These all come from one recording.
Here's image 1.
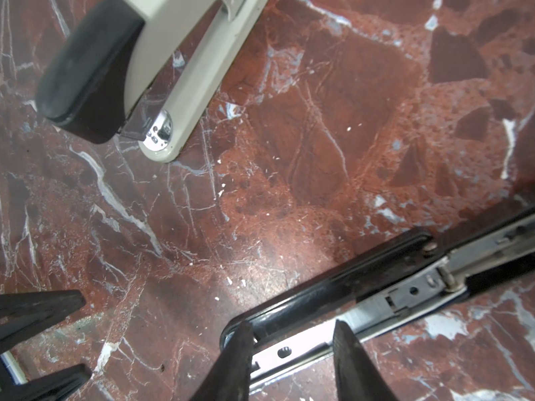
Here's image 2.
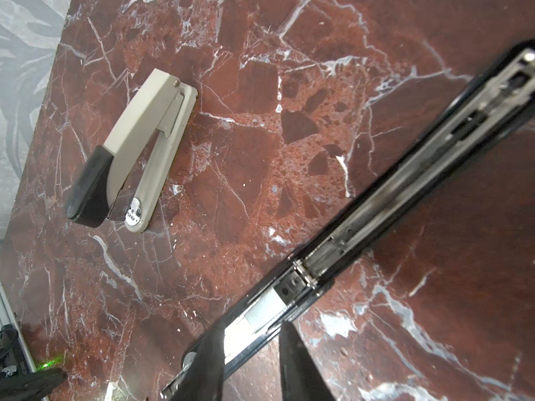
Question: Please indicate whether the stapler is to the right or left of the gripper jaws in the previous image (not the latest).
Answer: left

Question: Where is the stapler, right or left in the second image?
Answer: left

